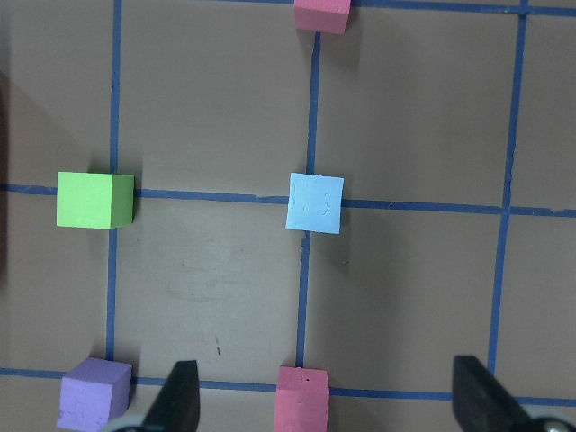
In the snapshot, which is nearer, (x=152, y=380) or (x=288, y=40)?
(x=288, y=40)

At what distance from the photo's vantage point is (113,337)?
52.8 centimetres

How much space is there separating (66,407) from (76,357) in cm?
6.8

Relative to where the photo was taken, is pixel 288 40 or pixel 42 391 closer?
pixel 288 40

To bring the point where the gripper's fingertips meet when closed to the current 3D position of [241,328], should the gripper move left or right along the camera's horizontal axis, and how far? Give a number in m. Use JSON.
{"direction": "left", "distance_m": 0.075}

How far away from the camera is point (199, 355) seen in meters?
0.527

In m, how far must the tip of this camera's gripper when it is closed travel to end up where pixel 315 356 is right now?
0.384

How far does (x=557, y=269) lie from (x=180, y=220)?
46.9cm

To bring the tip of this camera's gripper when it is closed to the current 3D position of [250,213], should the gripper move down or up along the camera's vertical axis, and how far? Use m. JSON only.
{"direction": "up", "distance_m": 0.060}

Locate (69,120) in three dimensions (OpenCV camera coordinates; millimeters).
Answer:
(-272, -117, 509)

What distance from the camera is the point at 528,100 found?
497 mm

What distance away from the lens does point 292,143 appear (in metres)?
0.507

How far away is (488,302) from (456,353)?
0.244 ft

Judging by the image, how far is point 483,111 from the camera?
0.499 meters

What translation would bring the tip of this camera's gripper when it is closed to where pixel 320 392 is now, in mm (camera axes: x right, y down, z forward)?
(21, 143, 312)

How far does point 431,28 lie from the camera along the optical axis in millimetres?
493

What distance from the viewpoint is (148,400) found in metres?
0.532

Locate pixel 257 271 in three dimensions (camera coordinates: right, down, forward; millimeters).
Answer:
(-43, 70, 518)

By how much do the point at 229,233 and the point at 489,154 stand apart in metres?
0.331

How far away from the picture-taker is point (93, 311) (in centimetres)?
52.6

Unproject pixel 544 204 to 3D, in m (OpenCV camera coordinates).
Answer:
(0.306, -0.013, 0.505)

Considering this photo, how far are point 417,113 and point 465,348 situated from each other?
297mm

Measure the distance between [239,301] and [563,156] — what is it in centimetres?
43.3

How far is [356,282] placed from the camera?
0.517 meters

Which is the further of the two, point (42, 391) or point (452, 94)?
point (42, 391)
